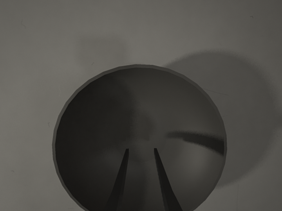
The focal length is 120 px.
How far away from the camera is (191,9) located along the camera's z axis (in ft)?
0.488

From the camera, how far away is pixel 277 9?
0.493ft

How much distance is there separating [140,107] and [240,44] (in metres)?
0.154

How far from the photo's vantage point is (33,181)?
0.580 feet

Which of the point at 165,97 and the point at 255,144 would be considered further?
the point at 255,144

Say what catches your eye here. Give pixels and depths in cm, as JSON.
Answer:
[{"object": "bowl", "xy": [140, 126], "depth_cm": 16.4}]

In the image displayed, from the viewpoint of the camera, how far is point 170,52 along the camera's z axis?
0.155 meters

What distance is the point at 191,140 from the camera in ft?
0.508

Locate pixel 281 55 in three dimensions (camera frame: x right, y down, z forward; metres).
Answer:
(0.185, -0.066, 0.158)

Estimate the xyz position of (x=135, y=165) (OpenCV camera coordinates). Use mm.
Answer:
(-8, 86, 171)

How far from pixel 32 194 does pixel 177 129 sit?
0.235 metres

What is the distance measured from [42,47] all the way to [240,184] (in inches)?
13.40

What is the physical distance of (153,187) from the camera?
0.162 meters

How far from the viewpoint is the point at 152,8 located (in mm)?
148

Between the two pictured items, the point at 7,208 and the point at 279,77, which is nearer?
the point at 279,77

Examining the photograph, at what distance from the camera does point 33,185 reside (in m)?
0.178

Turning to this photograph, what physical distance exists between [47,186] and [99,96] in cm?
16.6
